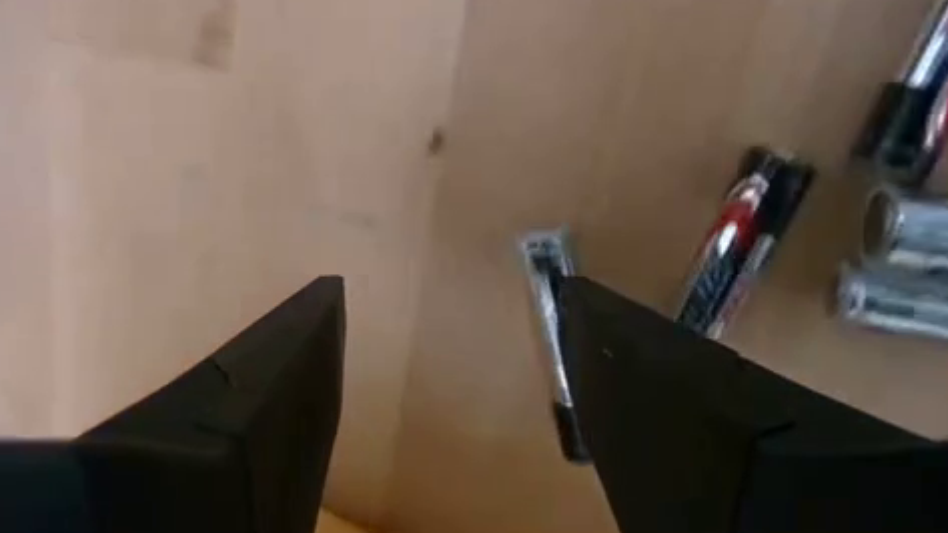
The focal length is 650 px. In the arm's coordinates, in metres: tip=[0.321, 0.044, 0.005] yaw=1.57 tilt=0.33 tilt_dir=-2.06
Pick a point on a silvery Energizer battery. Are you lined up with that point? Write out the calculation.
Silvery Energizer battery: pixel (946, 307)
Going straight down, the gripper lands at: (483, 276)
Gap right in the image ≈ 0.070 m
Gap up in the image ≈ 0.004 m
Image right, in the arm's axes = (cos(yaw), sin(yaw)) = (cos(1.57), sin(1.57)) = (0.001, 1.000)
Image up, in the arm's axes = (-sin(yaw), cos(yaw)) = (-1.000, 0.001)
Move = gap right * image right + gap up * image up = 0.070 * (0.001, 1.000) + 0.004 * (-1.000, 0.001) = (-0.004, 0.070) m
New position = tip + move = (0.321, 0.044) + (-0.004, 0.070) = (0.317, 0.114) m
Length of the move = sqrt((-0.004)^2 + 0.070^2) = 0.070 m
Lined up (within 0.02 m)? 0.070 >= 0.02, so no
